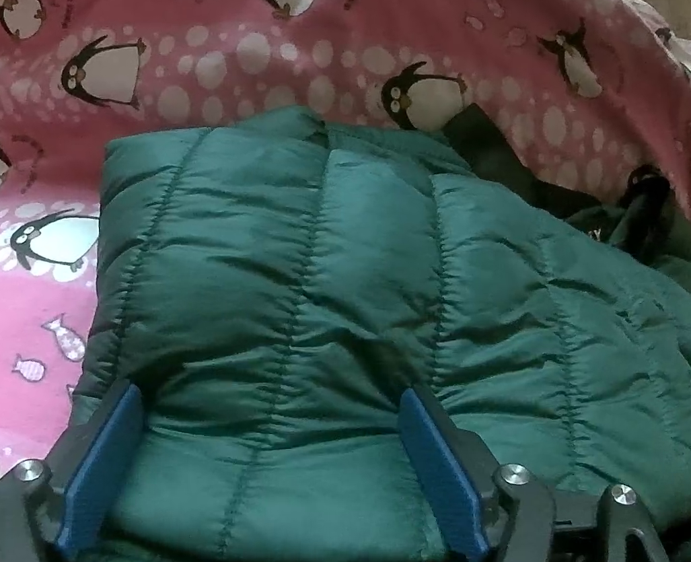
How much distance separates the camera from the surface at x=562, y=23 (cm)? 19.7 cm
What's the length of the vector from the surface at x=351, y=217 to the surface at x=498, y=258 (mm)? 55 mm
